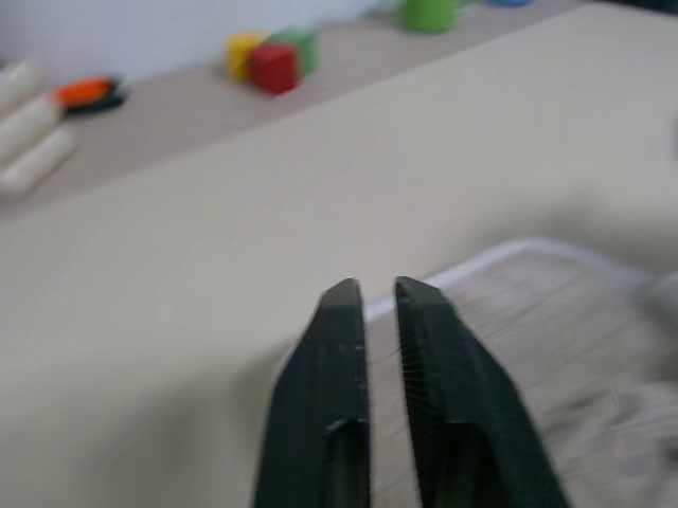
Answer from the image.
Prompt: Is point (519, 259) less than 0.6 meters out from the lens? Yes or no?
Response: yes

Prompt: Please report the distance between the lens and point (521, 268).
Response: 0.234 meters

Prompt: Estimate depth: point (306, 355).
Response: 0.069 meters

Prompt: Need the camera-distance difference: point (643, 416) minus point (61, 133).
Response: -0.192 meters

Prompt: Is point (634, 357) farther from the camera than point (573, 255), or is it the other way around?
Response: point (573, 255)

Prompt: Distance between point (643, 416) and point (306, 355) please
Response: 0.170 meters

